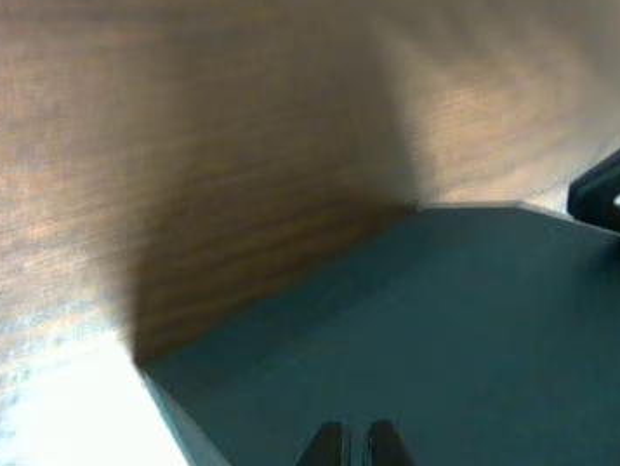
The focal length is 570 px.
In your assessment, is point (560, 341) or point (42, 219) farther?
point (42, 219)

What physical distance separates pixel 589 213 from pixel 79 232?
227 millimetres

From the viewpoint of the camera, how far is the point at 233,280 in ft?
1.01

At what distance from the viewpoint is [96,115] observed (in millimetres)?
269

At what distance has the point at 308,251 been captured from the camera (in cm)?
32.9

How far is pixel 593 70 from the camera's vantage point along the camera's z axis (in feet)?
1.51

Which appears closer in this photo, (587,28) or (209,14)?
(209,14)

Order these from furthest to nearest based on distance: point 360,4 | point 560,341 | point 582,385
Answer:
1. point 360,4
2. point 560,341
3. point 582,385

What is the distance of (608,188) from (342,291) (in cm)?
13.7

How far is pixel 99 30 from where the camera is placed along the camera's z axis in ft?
0.88

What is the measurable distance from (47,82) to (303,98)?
12.9cm

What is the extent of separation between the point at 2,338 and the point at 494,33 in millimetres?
355

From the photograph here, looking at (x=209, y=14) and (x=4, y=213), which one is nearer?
(x=4, y=213)

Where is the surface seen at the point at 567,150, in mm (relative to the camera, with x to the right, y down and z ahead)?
(210, -67, 447)

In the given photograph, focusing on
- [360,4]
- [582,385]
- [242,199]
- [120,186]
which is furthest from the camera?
[360,4]

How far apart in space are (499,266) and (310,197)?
11.5 cm

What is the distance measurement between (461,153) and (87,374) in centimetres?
26.8

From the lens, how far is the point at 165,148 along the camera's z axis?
286 mm

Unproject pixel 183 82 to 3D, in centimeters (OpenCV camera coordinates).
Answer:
(-6.2, -7.5, 28.9)

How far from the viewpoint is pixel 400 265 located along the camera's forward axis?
0.999ft

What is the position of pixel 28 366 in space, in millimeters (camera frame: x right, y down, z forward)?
(-125, 60, 259)

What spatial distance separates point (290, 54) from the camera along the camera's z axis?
318 mm

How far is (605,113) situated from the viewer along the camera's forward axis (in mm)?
472
